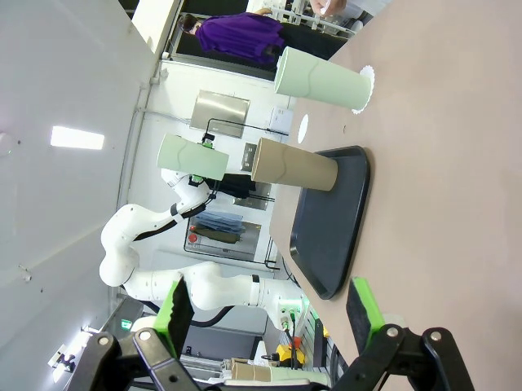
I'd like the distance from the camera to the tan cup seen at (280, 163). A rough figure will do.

The camera sees the tan cup seen at (280, 163) at a depth of 53 cm.

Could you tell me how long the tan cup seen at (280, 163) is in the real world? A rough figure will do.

In the real world, the longest dimension of the tan cup seen at (280, 163) is about 16 cm.

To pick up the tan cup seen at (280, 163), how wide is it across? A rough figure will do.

The breadth of the tan cup seen at (280, 163) is about 7 cm.

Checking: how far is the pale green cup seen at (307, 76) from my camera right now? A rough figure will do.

Measured from the camera, the pale green cup seen at (307, 76) is 45 cm away.

